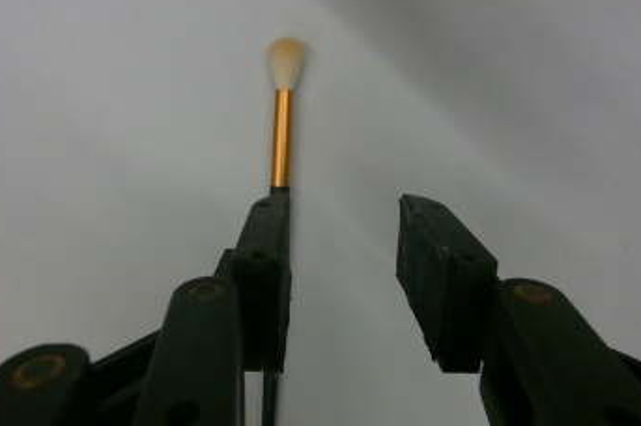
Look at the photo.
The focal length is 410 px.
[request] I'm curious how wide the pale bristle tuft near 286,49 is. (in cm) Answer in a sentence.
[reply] To fit around the pale bristle tuft near 286,49, the fingers should spread 1.1cm.
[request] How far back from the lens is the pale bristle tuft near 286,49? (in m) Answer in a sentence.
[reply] In this image, the depth of the pale bristle tuft near 286,49 is roughly 0.146m.
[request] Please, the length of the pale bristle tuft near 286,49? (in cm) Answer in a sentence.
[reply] The longest side of the pale bristle tuft near 286,49 is approximately 1.8cm.
